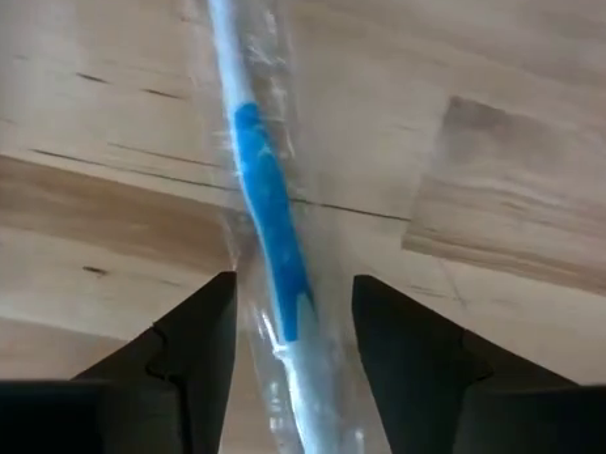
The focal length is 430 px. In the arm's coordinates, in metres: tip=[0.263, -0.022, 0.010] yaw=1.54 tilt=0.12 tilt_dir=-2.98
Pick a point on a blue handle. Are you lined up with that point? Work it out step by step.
Blue handle: pixel (265, 232)
Where the gripper would land: (305, 288)
Error right in the image ≈ -0.011 m
Error up in the image ≈ 0.016 m
Image right, in the arm's axes = (cos(yaw), sin(yaw)) = (cos(1.54), sin(1.54)) = (0.031, 1.000)
Image up, in the arm's axes = (-sin(yaw), cos(yaw)) = (-1.000, 0.031)
Move = error right * image right + error up * image up = -0.011 * (0.031, 1.000) + 0.016 * (-1.000, 0.031) = (-0.016, -0.011) m
New position = tip + move = (0.263, -0.022) + (-0.016, -0.011) = (0.247, -0.033) m
Length of the move = sqrt((-0.016)^2 + (-0.011)^2) = 0.019 m
Lined up (within 0.02 m)? 0.019 < 0.02, so yes
